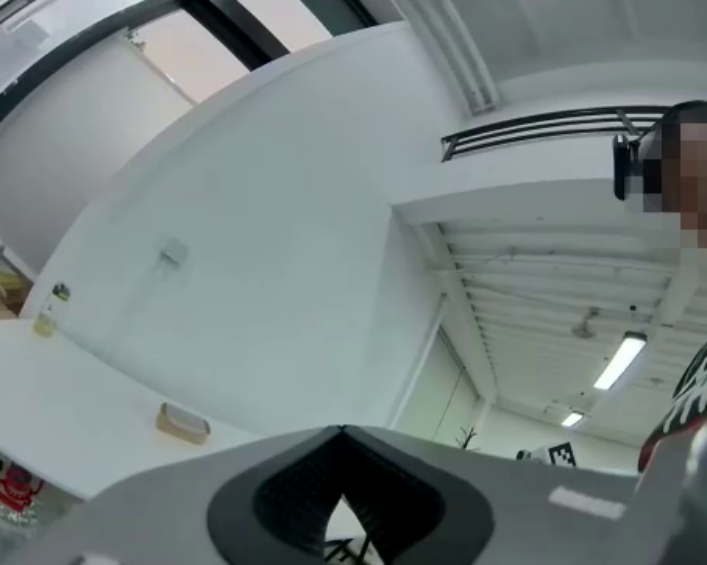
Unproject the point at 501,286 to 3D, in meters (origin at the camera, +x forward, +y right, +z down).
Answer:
(2.144, 1.476, 0.008)

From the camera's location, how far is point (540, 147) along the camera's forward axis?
3.788 ft

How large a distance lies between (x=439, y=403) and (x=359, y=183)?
3.046m

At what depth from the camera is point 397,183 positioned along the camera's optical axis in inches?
68.30

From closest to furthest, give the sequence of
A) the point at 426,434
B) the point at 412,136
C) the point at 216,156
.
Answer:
the point at 216,156
the point at 412,136
the point at 426,434

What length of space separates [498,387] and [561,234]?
435.0 cm

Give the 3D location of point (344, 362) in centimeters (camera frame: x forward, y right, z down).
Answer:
(142.4, -5.9, 50.7)

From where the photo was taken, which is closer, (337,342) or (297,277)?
(297,277)

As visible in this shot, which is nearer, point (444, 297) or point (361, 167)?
point (361, 167)

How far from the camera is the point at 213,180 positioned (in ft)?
2.876

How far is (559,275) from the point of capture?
5.369ft

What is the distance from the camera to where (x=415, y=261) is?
1957mm

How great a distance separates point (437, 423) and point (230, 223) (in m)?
3.663

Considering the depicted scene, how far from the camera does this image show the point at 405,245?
182.5cm

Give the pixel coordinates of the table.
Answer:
(21,387)

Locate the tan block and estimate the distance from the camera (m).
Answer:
(183, 422), 0.504 m

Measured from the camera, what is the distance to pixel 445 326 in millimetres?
2824

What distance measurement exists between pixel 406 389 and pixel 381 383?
37.6 cm

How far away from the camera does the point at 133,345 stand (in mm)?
662
